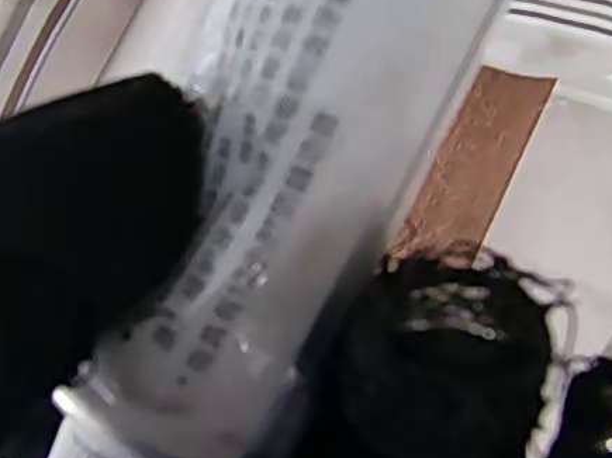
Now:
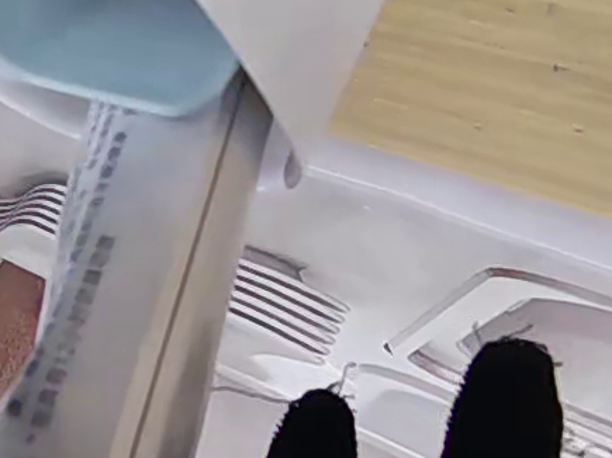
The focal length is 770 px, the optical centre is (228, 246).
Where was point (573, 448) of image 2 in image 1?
out of view
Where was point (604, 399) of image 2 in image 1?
out of view
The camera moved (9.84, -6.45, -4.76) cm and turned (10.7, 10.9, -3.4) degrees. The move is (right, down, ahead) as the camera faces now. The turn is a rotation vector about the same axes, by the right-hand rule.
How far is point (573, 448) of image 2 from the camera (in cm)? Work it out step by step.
Same point in image 1: out of view, so can't triangulate
Depth ≈ 41.1 cm
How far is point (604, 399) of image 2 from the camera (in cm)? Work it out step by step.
Same point in image 1: out of view, so can't triangulate
Depth ≈ 41.3 cm
